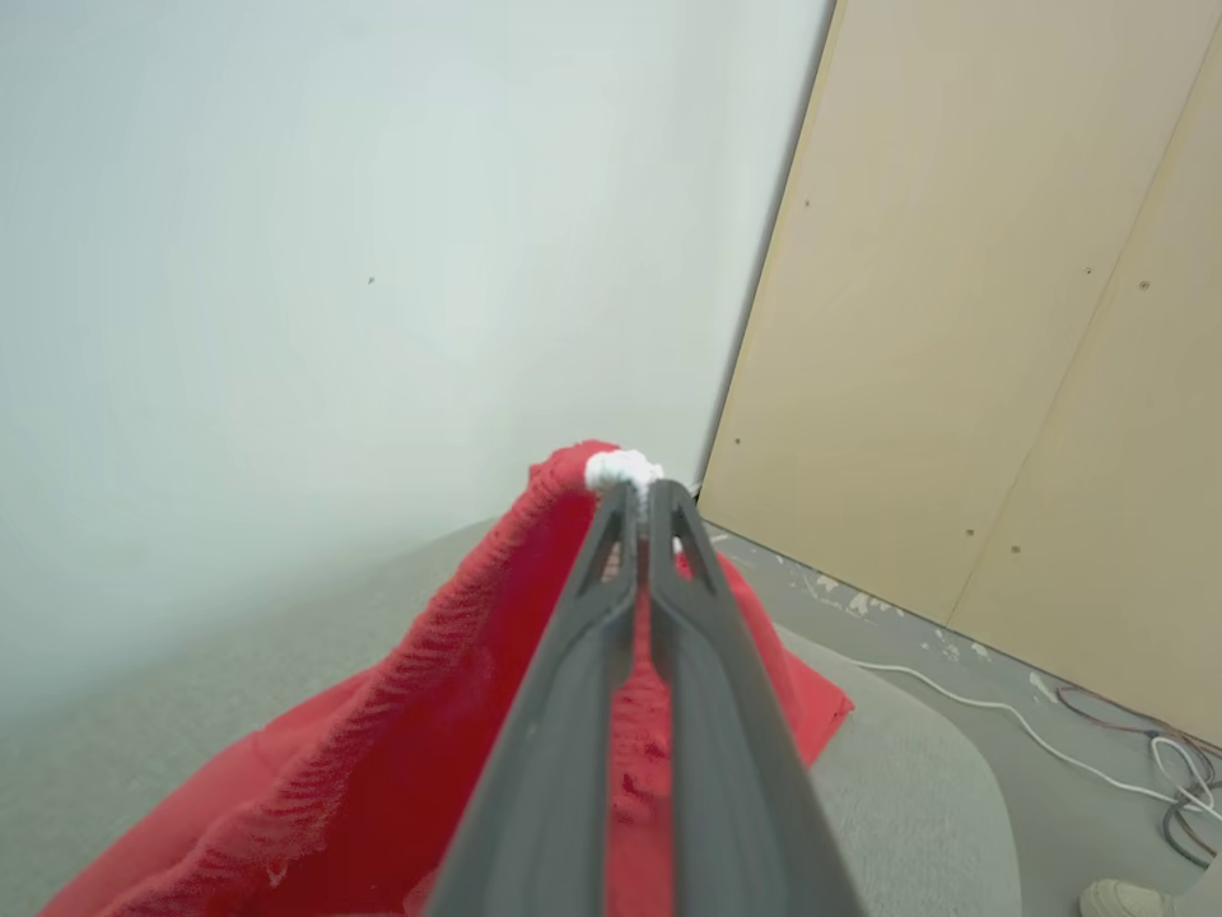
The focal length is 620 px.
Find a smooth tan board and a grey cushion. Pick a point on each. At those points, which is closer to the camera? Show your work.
Smooth tan board: at (993, 106), depth: about 94.2 cm
Grey cushion: at (88, 766), depth: about 27.5 cm
Depths: 27.5 < 94.2
Closer to the camera: grey cushion
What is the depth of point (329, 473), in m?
0.574
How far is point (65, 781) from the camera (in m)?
0.266
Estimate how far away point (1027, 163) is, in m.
0.939
